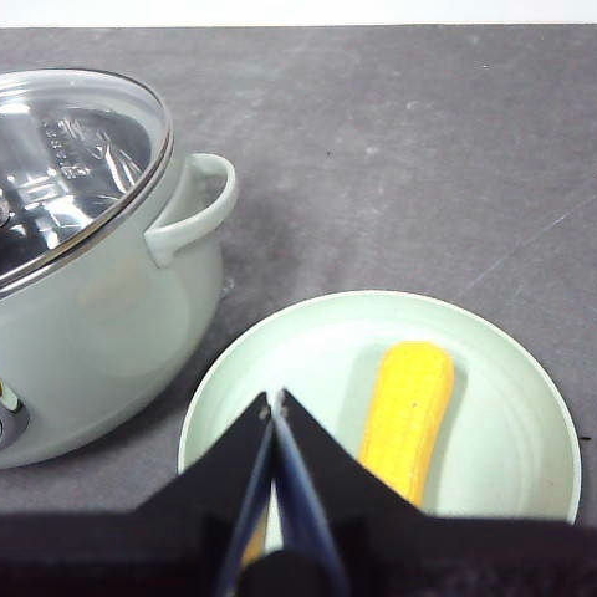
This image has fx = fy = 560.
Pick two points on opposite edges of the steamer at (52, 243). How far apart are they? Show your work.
Actual size ~ 24.3 cm
Opposite edges: (52, 70), (52, 457)
Size in the image = 457 - 70 = 387 px
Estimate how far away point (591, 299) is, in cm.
35.3
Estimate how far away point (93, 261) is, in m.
0.26
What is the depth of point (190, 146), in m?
0.56
